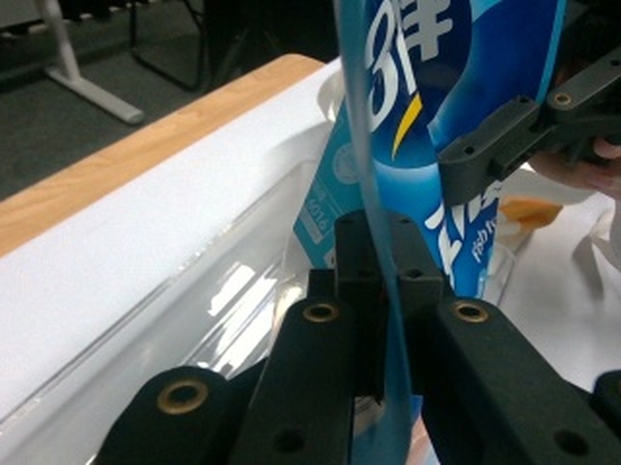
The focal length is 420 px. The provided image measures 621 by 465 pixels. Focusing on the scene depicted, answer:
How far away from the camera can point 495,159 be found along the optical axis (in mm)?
134

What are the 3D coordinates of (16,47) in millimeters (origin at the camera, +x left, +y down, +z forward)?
(1216, -768, 1798)

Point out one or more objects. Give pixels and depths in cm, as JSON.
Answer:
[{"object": "bag", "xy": [464, 88], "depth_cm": 14.1}]

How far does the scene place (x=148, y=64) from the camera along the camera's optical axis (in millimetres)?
1801

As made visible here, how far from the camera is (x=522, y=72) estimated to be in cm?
13.9

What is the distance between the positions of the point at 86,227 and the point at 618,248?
1.312 feet

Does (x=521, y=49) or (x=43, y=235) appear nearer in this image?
(x=521, y=49)

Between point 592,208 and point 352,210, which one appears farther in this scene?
point 592,208

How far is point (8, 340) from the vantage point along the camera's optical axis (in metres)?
0.269

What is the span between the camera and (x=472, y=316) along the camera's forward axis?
0.071 meters

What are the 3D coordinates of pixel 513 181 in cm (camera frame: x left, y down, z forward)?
(-14.1, -3.6, 28.6)

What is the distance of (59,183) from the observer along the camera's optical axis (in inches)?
15.83

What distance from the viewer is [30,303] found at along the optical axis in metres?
0.289

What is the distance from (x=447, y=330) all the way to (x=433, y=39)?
101mm

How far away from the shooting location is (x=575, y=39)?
160 mm

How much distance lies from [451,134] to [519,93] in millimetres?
27

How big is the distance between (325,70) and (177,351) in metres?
0.457
